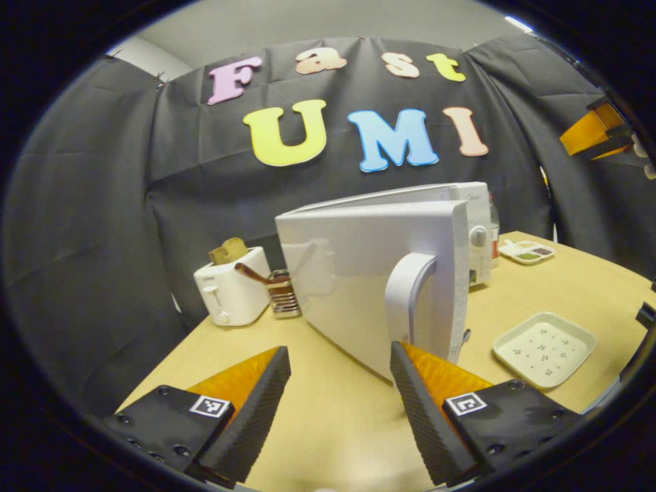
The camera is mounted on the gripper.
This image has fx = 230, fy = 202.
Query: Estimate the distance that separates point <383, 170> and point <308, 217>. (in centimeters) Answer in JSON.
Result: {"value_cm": 69.1}
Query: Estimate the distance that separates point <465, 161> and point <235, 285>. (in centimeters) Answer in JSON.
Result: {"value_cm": 105.7}
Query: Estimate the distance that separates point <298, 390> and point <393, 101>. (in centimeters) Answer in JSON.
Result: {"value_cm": 119.5}
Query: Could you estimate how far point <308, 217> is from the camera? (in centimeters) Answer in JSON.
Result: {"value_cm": 29.2}
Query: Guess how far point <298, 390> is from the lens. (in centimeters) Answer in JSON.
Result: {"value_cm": 27.7}
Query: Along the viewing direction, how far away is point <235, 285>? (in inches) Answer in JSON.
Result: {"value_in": 19.3}
